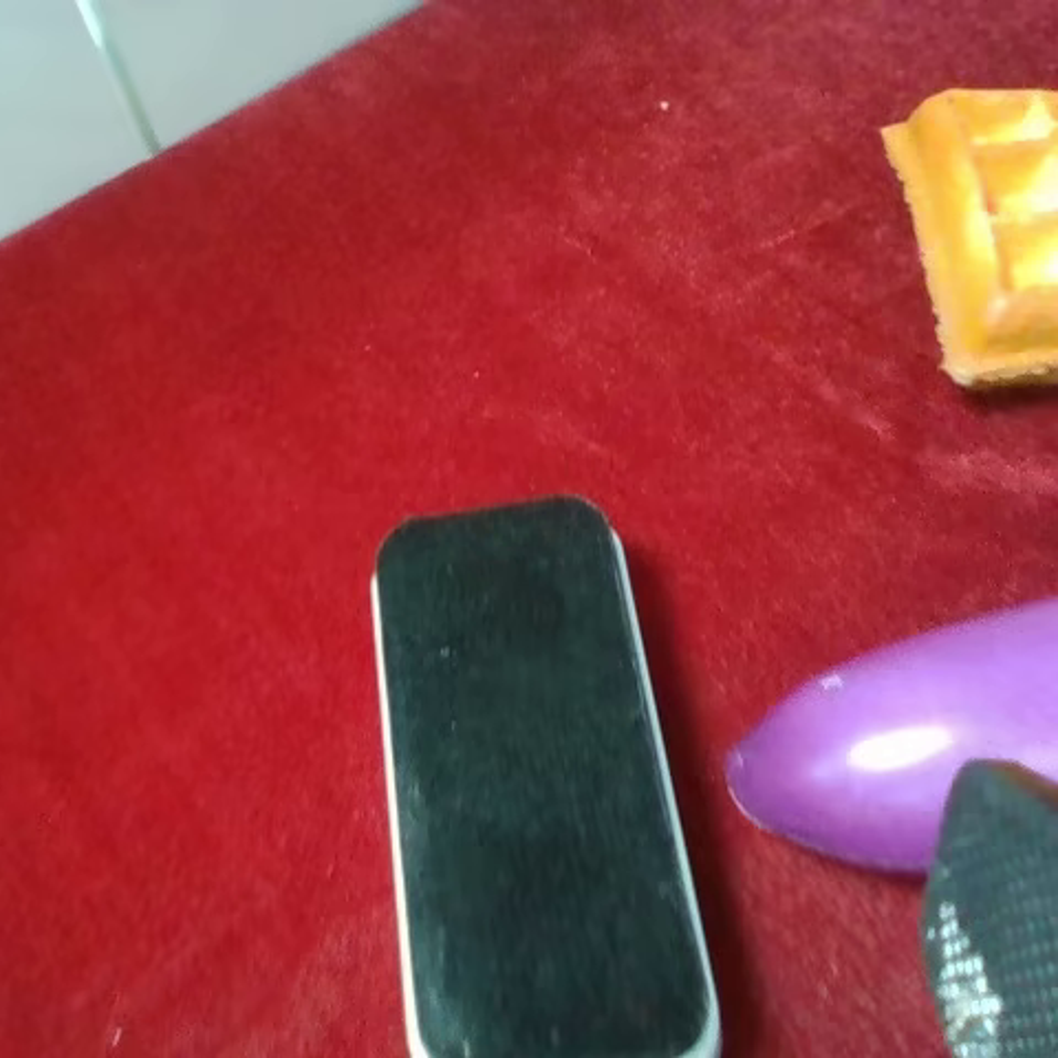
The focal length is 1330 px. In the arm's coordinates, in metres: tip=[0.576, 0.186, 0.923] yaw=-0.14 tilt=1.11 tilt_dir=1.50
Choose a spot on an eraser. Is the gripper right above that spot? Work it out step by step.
Eraser: pixel (538, 783)
Spot straight below the gripper: below the picture
Gap right in the picture ≈ 0.016 m
Gap up in the picture ≈ 0.094 m
Picture right, in the arm's axes = (cos(yaw), sin(yaw)) = (cos(-0.14), sin(-0.14)) = (0.990, -0.140)
Picture up, in the arm's axes = (-sin(yaw), cos(yaw)) = (0.140, 0.990)
Move = gap right × picture right + gap up × picture up = 0.016 × (0.990, -0.140) + 0.094 × (0.140, 0.990) = (0.029, 0.091) m
New position = tip + move = (0.576, 0.186) + (0.029, 0.091) = (0.605, 0.277) m
Distance to move = √(0.029² + 0.091²) = 0.096 m
Lined up (within 0.02 m)? 0.096 ≥ 0.02, so no
